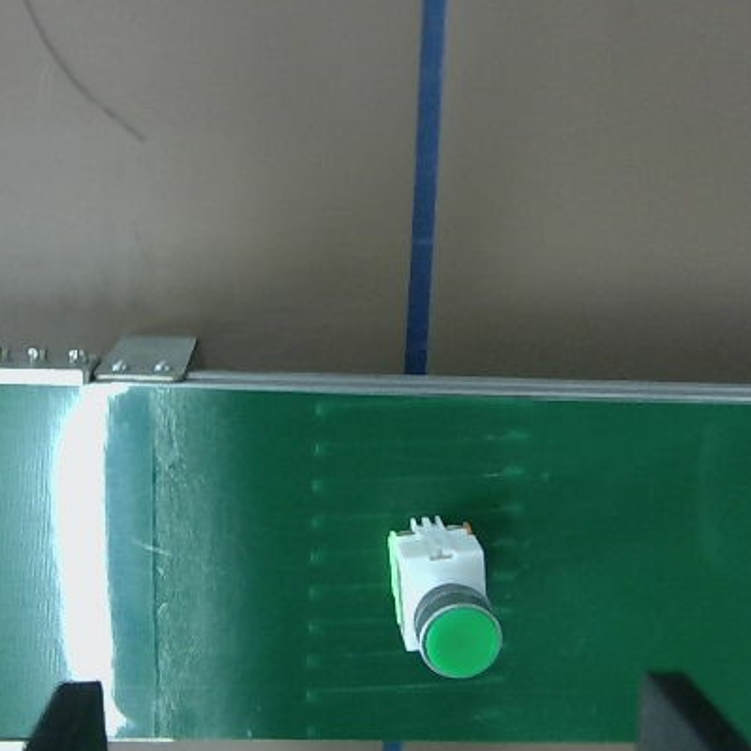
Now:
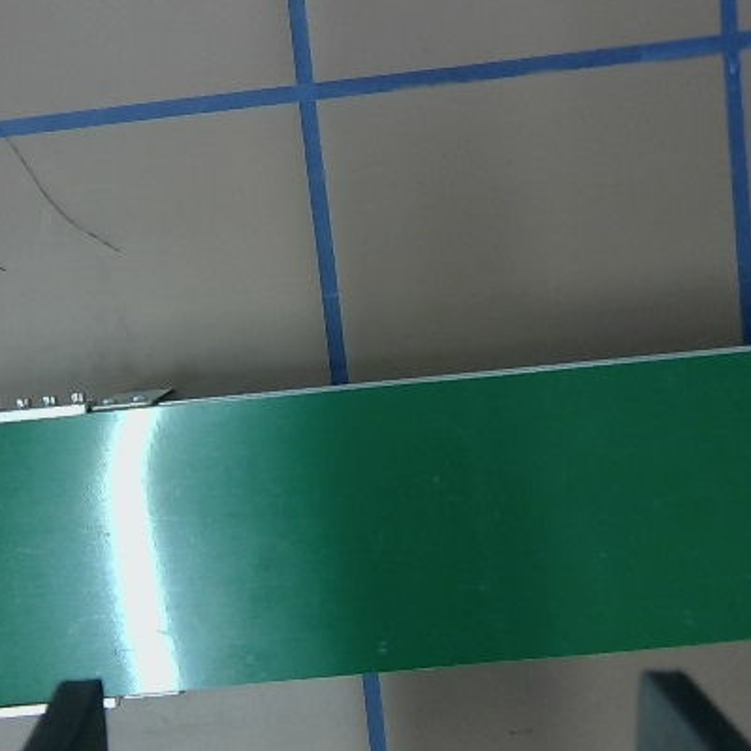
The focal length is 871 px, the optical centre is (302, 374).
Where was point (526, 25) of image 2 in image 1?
out of view
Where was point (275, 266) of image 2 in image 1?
[356, 191]
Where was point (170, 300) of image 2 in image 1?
[207, 219]
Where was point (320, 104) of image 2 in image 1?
out of view
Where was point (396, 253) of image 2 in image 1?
[520, 195]
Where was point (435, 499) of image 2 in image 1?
[542, 547]
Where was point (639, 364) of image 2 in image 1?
out of view
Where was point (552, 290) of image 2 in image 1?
[712, 273]
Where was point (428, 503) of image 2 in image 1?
[531, 551]
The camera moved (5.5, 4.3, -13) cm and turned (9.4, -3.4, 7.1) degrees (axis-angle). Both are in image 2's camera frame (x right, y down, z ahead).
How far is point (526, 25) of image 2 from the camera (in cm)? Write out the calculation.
In image 1: out of view, so can't triangulate
Estimated depth ≈ 49.7 cm
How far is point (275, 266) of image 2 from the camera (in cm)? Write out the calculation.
In image 1: (356, 191)
Lens distortion: small
With the camera's turn undone = (356, 191) rotated by (-9.4, 3.4, -7.1) degrees = (392, 327)
Disparity in x = 392 − 275 = 117 px
Pixels from centre = 392 − 302 = 90 px
Depth = (focal length × move right − pixels from centre × move ahead) / disparity = (871 × 5.5 − 90 × (-13)) / 117 = (4790.5 − (-1170)) / 117 = 5960.5 / 117 = 50.9 cm
